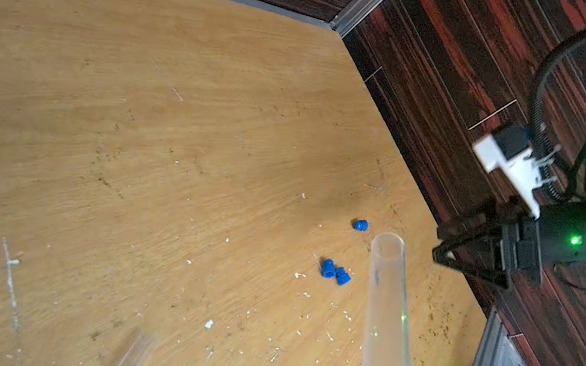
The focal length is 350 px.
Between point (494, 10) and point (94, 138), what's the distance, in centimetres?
68.1 centimeters
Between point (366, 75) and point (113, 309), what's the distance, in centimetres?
69.2 centimeters
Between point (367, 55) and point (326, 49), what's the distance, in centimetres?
12.8 centimeters
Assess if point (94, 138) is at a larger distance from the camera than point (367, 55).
No
